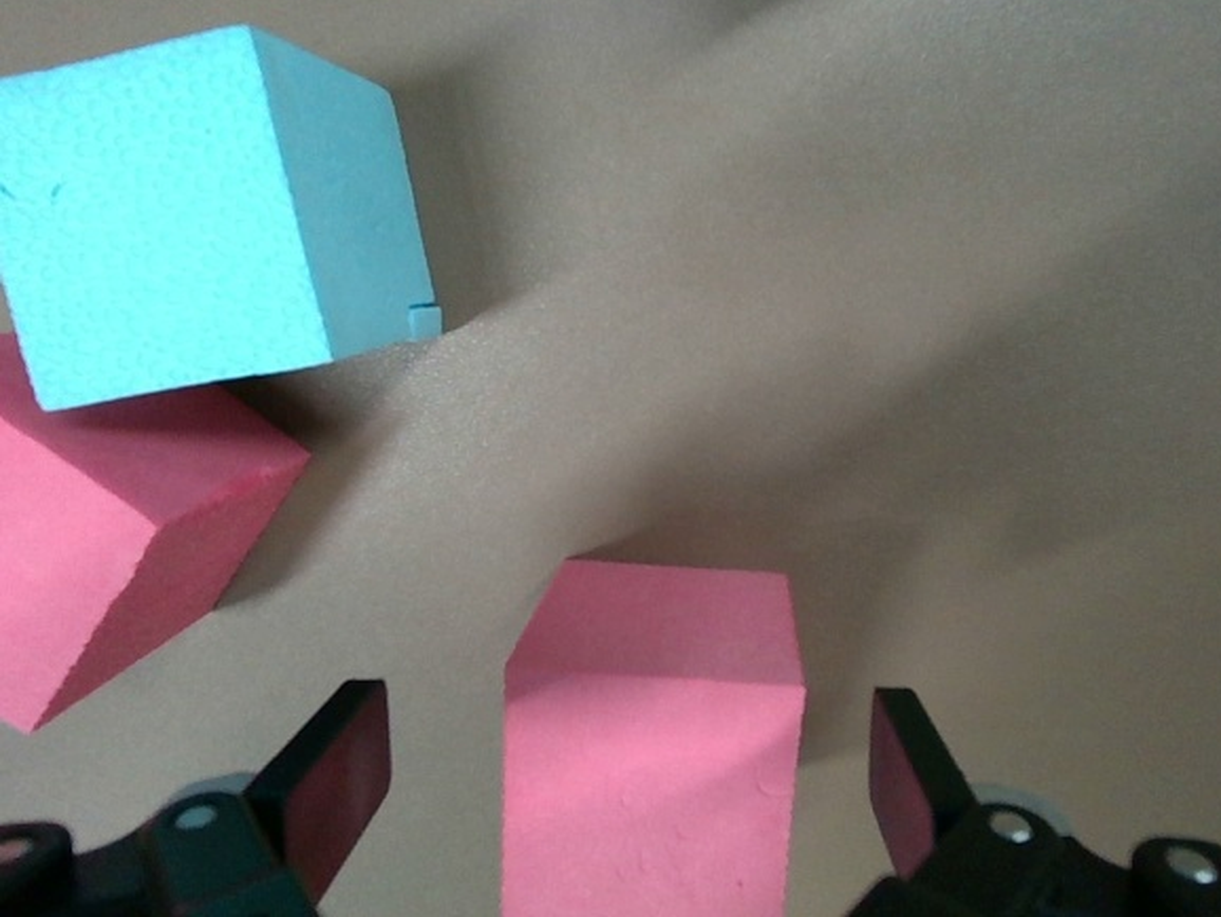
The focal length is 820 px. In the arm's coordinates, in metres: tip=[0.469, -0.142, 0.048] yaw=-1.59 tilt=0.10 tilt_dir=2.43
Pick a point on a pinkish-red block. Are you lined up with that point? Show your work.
Pinkish-red block: pixel (138, 503)
Where the gripper would land: (631, 728)
Error right in the image ≈ -0.098 m
Error up in the image ≈ 0.047 m
Image right, in the arm's axes = (cos(yaw), sin(yaw)) = (cos(-1.59), sin(-1.59)) = (-0.019, -1.000)
Image up, in the arm's axes = (-sin(yaw), cos(yaw)) = (1.000, -0.019)
Move = error right × image right + error up × image up = -0.098 × (-0.019, -1.000) + 0.047 × (1.000, -0.019) = (0.049, 0.097) m
Target = tip + move = (0.469, -0.142) + (0.049, 0.097) = (0.518, -0.045) m
Length of the move = √(0.049² + 0.097²) = 0.109 m
Lined up (within 0.02 m)? 0.109 ≥ 0.02, so no
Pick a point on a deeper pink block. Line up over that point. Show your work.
Deeper pink block: pixel (655, 679)
Where the gripper would land: (631, 728)
Error right in the image ≈ 0.005 m
Error up in the image ≈ 0.012 m
Image right, in the arm's axes = (cos(yaw), sin(yaw)) = (cos(-1.59), sin(-1.59)) = (-0.019, -1.000)
Image up, in the arm's axes = (-sin(yaw), cos(yaw)) = (1.000, -0.019)
Move = error right × image right + error up × image up = 0.005 × (-0.019, -1.000) + 0.012 × (1.000, -0.019) = (0.012, -0.005) m
Target = tip + move = (0.469, -0.142) + (0.012, -0.005) = (0.481, -0.147) m
Length of the move = √(0.012² + (-0.005)²) = 0.013 m
Lined up to begin with (within 0.02 m)? 0.013 < 0.02, so yes
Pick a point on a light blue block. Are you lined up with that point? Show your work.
Light blue block: pixel (208, 220)
Where the gripper would land: (631, 728)
Error right in the image ≈ -0.072 m
Error up in the image ≈ 0.102 m
Image right, in the arm's axes = (cos(yaw), sin(yaw)) = (cos(-1.59), sin(-1.59)) = (-0.019, -1.000)
Image up, in the arm's axes = (-sin(yaw), cos(yaw)) = (1.000, -0.019)
Move = error right × image right + error up × image up = -0.072 × (-0.019, -1.000) + 0.102 × (1.000, -0.019) = (0.103, 0.070) m
Target = tip + move = (0.469, -0.142) + (0.103, 0.070) = (0.572, -0.072) m
Length of the move = √(0.103² + 0.070²) = 0.125 m
Lined up (within 0.02 m)? 0.125 ≥ 0.02, so no
